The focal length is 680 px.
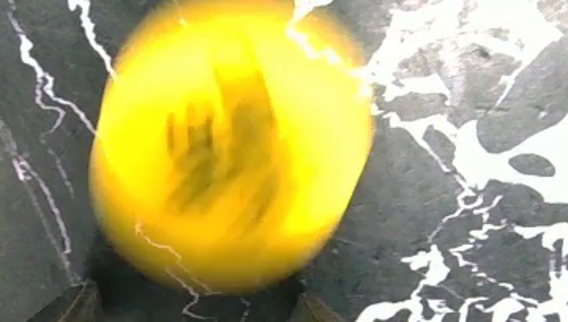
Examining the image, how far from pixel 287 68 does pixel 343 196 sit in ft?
0.094

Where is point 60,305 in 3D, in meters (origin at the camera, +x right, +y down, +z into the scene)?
(-0.043, 0.027, 0.125)

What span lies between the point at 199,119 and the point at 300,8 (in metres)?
0.026

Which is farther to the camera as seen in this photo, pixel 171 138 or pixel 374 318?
pixel 374 318

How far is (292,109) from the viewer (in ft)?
0.412

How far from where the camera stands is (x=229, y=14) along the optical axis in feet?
0.399

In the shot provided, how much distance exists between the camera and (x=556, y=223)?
0.478 feet

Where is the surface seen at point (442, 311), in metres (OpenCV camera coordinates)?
(0.035, 0.033, 0.153)

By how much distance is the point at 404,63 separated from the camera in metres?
0.129

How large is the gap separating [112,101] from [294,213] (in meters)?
0.041

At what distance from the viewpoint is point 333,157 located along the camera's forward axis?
0.429 feet

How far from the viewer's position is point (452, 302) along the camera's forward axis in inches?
6.00

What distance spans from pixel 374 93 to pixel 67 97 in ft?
0.189

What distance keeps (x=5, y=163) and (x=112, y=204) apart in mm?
23

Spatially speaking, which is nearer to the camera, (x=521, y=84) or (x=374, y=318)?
(x=521, y=84)

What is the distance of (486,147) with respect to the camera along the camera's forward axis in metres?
0.137

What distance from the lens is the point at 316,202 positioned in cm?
13.4

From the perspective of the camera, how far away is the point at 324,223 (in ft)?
0.452

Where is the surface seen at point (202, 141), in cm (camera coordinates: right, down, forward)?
(-1.5, -0.3, 12.5)

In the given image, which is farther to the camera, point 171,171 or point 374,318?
point 374,318

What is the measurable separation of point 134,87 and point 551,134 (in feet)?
0.260
